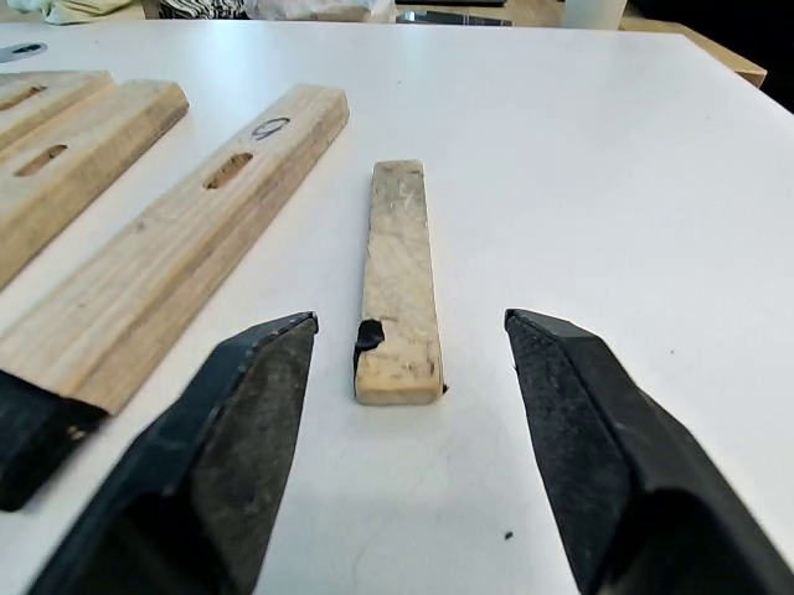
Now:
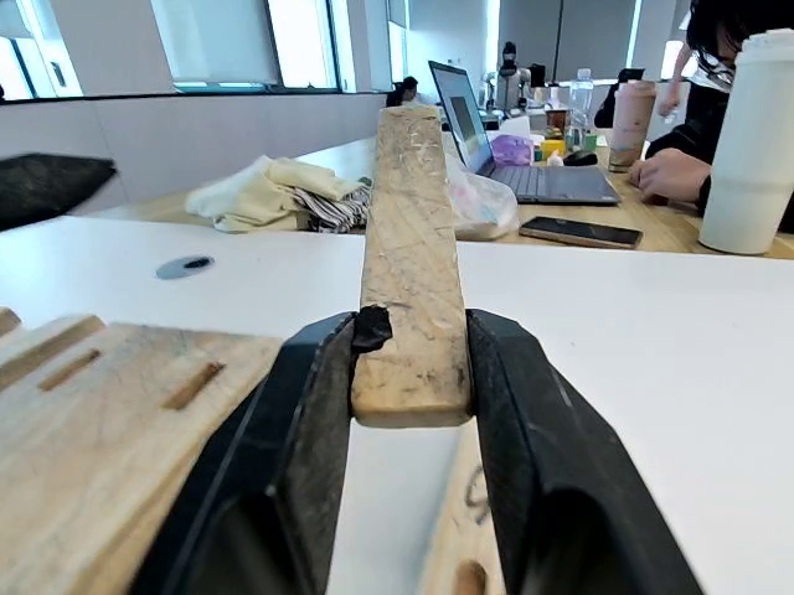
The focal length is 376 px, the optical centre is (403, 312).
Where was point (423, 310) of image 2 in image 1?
moved
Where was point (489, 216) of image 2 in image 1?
[361, 1]
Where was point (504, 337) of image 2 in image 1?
on the gripper
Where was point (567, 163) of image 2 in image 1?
out of view
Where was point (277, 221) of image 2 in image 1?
[119, 10]
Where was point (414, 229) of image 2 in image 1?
moved
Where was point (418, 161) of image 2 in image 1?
moved
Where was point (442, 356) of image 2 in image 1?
moved
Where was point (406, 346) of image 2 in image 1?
moved
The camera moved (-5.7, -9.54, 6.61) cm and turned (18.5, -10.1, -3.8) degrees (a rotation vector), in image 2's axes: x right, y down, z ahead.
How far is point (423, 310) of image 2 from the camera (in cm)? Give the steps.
In image 1: it moved, so can't triangulate
Depth by eye: about 10.6 cm
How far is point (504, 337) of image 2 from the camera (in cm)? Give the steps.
In image 1: it moves with the camera, so can't triangulate
Depth by eye: about 7.8 cm
